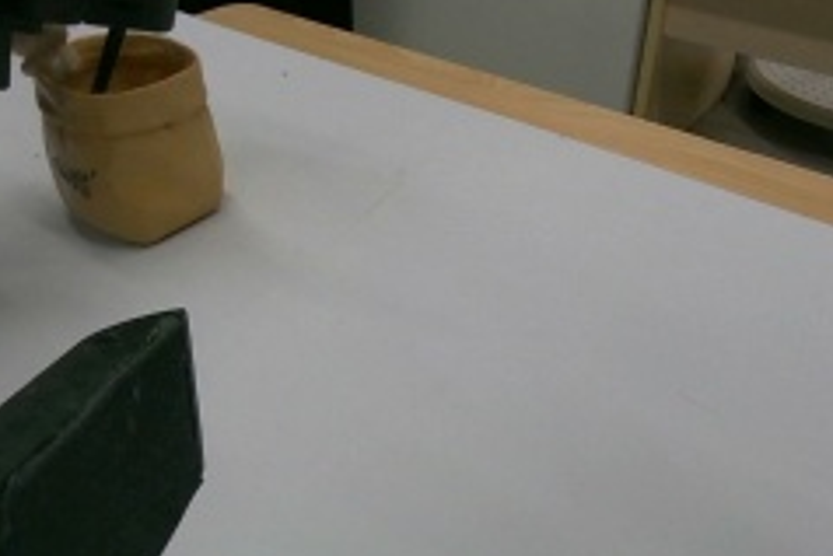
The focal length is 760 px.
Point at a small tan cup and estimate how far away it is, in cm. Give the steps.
Location: (134, 141)
Edges: (47, 154), (211, 119)
Size in pixels = √((211 - 47)² + (154 - 119)²) = 168 px
True size ≈ 7.5 cm
Depth = focal length · true size / size in pixels = 760 · 7.5 / 168 = 33.9 cm
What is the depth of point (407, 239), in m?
0.37
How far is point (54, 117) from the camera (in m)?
0.33
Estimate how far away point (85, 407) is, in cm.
7.1
